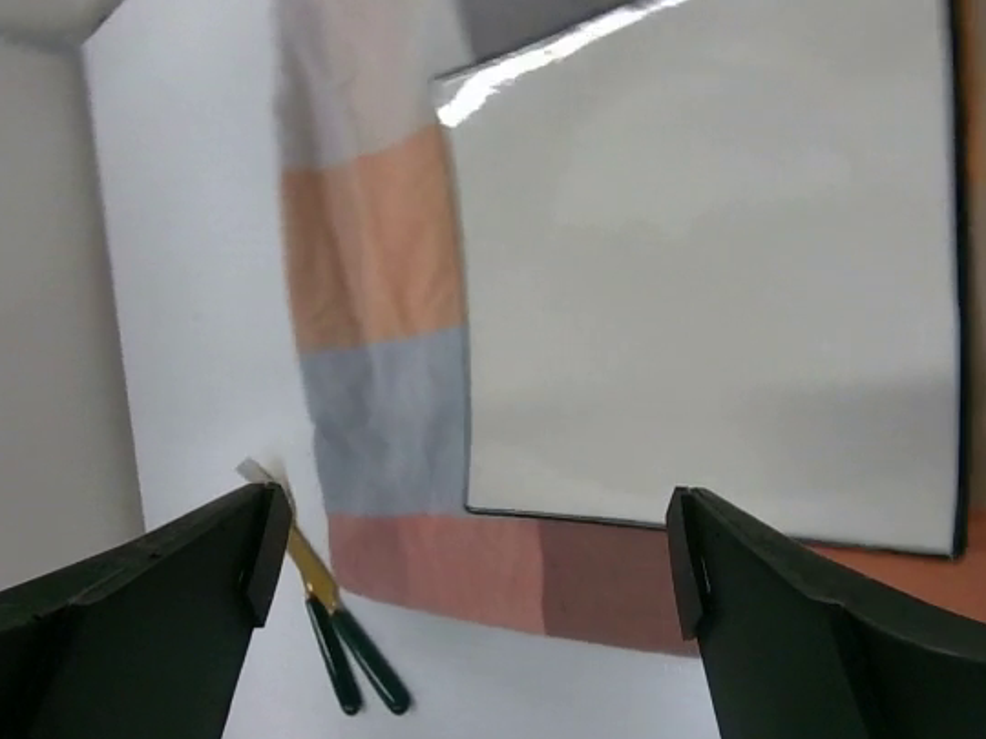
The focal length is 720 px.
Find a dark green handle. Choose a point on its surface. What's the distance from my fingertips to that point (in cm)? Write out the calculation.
Where the fingertips would meet: pixel (473, 503), depth: about 14.9 cm
Dark green handle: pixel (395, 694), depth: about 44.8 cm
Ahead = object depth - fingertip depth = 44.8 - 14.9 = 29.9 cm
Right of the fingertips: about -6.1 cm
Down from the fingertips: about 15.9 cm
Total distance = sqrt(ahead^2 + right^2 + down^2) = sqrt(29.9^2 + (-6.1)^2 + 15.9^2) = 34.4 cm
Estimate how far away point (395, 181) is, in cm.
38.6
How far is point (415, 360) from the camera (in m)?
0.395
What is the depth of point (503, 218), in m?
0.344
